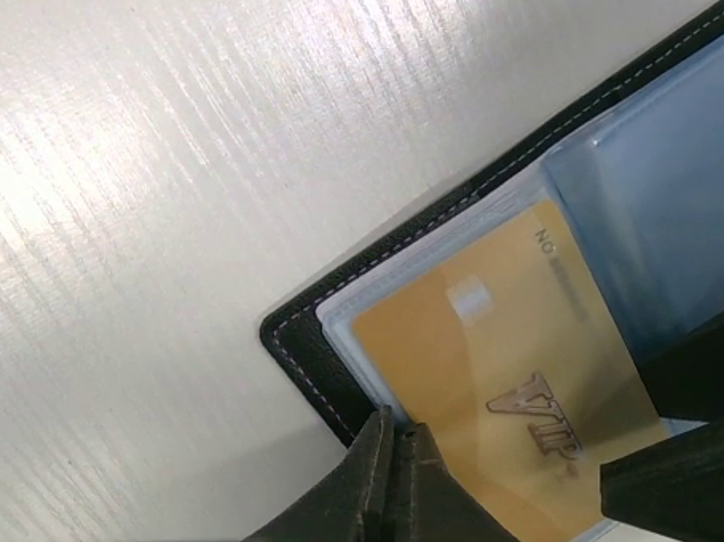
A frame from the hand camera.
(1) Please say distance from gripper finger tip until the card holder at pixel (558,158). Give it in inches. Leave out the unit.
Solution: 2.9
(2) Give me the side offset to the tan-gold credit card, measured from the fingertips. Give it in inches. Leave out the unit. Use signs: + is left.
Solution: -0.9
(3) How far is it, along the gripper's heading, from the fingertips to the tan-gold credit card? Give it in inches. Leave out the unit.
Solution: 0.6
